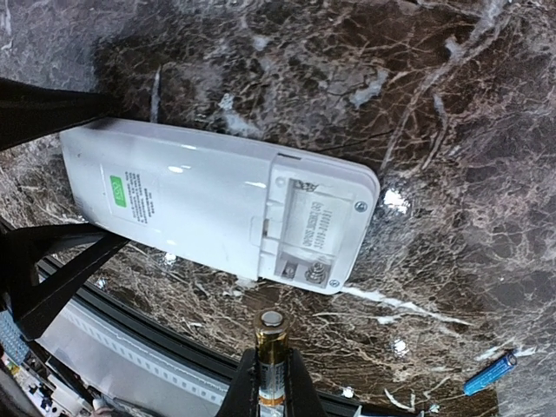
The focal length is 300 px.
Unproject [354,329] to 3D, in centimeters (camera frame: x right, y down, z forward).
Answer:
(4.5, 6.4, 14.5)

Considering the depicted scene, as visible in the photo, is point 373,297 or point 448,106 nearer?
point 448,106

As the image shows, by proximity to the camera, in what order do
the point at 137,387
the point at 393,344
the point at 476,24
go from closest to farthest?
the point at 476,24
the point at 393,344
the point at 137,387

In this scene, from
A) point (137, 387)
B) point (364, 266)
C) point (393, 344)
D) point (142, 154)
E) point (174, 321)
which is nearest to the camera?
point (142, 154)

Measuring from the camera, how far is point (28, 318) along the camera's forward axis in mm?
97

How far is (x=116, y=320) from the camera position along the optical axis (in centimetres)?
23.6

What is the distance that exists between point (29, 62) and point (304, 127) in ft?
0.510

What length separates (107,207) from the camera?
122 mm

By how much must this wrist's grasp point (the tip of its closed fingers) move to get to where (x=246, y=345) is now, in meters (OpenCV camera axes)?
(-0.016, 0.039, 0.090)

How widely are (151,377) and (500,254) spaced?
1.154ft

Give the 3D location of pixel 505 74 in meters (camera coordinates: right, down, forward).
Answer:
(0.073, -0.042, 0.066)

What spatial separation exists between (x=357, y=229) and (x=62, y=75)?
152 mm

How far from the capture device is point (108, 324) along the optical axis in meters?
0.244

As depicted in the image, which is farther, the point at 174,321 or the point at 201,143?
the point at 174,321

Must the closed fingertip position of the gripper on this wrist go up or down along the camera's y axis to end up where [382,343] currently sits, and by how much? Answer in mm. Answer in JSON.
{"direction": "down", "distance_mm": 23}

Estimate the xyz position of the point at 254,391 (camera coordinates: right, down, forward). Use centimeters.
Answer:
(-0.4, 4.9, 6.9)

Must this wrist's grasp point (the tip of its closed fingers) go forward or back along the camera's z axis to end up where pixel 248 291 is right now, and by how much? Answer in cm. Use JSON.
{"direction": "forward", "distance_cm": 5.8}

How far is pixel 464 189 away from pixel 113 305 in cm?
25.6

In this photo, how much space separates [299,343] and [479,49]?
6.66 inches

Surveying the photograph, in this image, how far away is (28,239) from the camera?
12.6 centimetres

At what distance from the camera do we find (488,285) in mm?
107

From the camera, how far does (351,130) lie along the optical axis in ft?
0.306

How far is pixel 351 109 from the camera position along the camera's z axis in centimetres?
9.0

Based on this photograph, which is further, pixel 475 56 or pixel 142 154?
pixel 142 154

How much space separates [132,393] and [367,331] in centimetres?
45.2

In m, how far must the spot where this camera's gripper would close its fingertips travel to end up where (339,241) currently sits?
0.048

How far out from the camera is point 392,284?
12.2 centimetres
